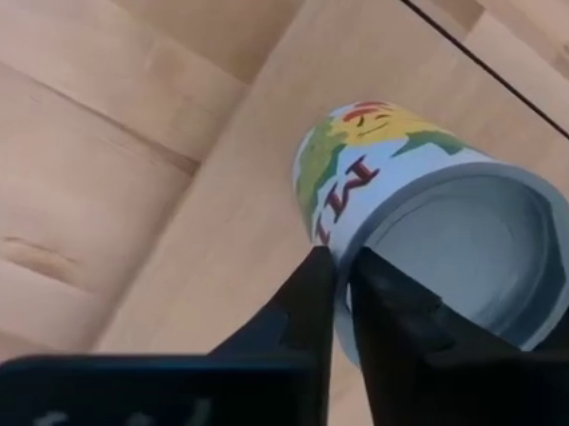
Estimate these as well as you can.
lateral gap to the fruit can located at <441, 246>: Right: 2.6 centimetres.
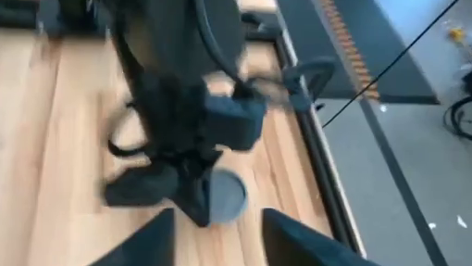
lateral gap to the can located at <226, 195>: Right: 3.0 centimetres.
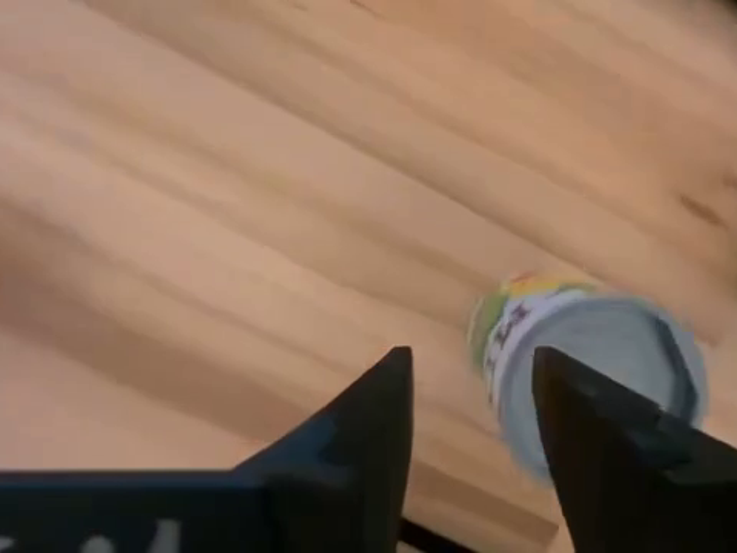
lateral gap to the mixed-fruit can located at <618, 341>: Right: 4.4 centimetres.
